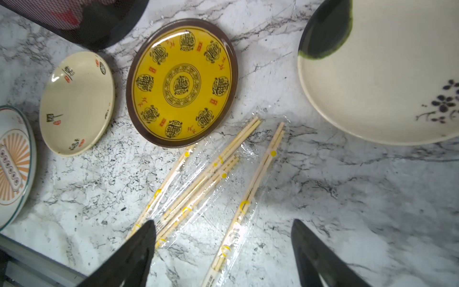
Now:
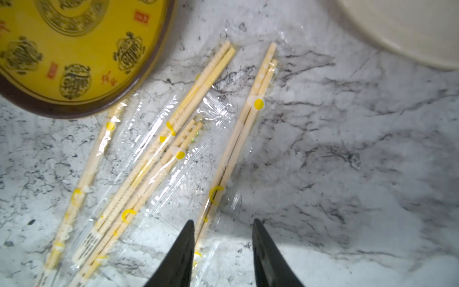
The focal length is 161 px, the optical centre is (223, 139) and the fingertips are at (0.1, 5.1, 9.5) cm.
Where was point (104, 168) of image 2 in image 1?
[177, 179]
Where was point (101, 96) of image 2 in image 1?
[187, 138]
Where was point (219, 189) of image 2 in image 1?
[247, 203]
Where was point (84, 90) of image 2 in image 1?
[177, 134]
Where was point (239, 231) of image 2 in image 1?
[256, 233]
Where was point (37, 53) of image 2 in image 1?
[157, 113]
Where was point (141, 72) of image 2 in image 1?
[210, 128]
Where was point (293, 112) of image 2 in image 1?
[293, 157]
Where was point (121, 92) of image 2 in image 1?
[198, 137]
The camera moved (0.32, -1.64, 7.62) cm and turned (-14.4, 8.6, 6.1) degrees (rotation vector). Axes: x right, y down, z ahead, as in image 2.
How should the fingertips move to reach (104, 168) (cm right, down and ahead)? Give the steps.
In image 1: (177, 179)
Lens distortion: small
Corrected for the turn = (177, 179) rotated by (14.4, -8.6, -6.1) degrees = (154, 145)
Disparity in x = 154 − 104 = 50 px
Pixels from centre = 154 − 223 = -69 px
Depth = (focal length × move right − pixels from centre × move ahead) / disparity = (161 × 0.32 − (-69) × 7.62) / 50 = (51.52 − (-525.78)) / 50 = 577.3 / 50 = 11.5 cm
Right of the camera = (x − centre x) × depth / focal length = (104 − 223) × 11.5 / 161 = -8.5 cm
Down from the camera = (y − centre y) × depth / focal length = (168 − 139) × 11.5 / 161 = 2.1 cm
Offset = (right, down, depth) − fingertips = (-8.5, 2.1, 11.5) − (0.1, 5.1, 9.5) = (-8.6, -3.0, 2.0) cm
If I closed now, would that point be between the fingertips? no
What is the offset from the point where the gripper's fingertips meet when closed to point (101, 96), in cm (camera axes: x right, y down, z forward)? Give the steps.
In image 1: (187, 138)
Lens distortion: small
Corrected for the turn = (187, 138) rotated by (14.4, -8.6, -6.1) degrees = (157, 101)
Disparity in x = 157 − 101 = 56 px
Pixels from centre = 157 − 223 = -66 px
Depth = (focal length × move right − pixels from centre × move ahead) / disparity = (161 × 0.32 − (-66) × 7.62) / 56 = (51.52 − (-502.92)) / 56 = 554.44 / 56 = 9.9 cm
Right of the camera ≈ -7.5 cm
Down from the camera ≈ -2.4 cm
Offset = (right, down, depth) − fingertips = (-7.5, -2.4, 9.9) − (0.1, 5.1, 9.5) = (-7.6, -7.5, 0.4) cm
If I closed now, would that point be between the fingertips? no
